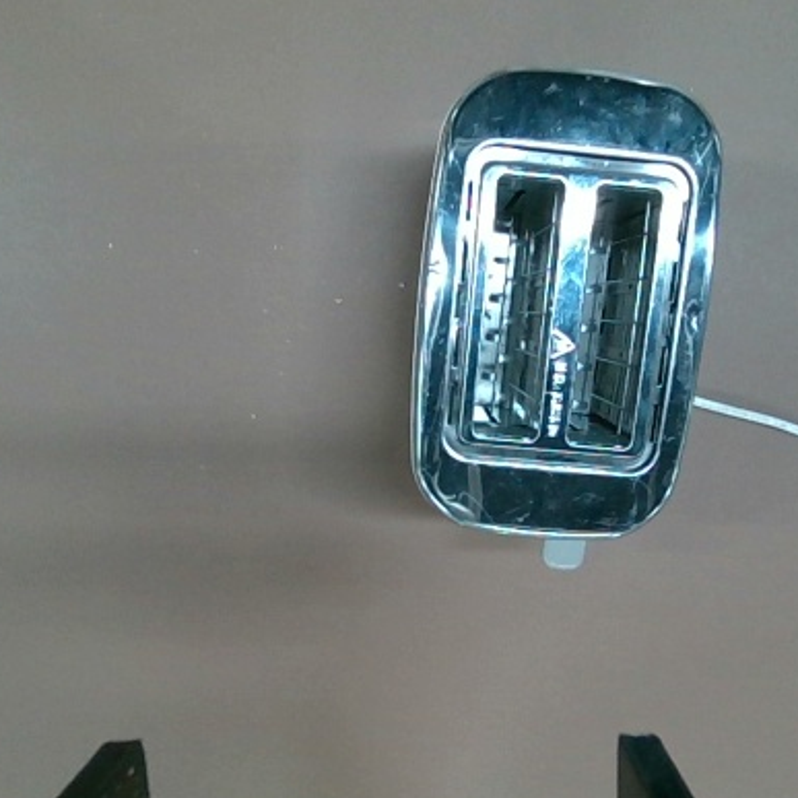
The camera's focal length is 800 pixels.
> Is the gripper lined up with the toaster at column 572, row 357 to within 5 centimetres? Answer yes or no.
No.
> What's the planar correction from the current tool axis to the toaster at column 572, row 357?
Right: 87 millimetres and up: 84 millimetres.
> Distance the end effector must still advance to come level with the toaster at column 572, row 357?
278 millimetres.
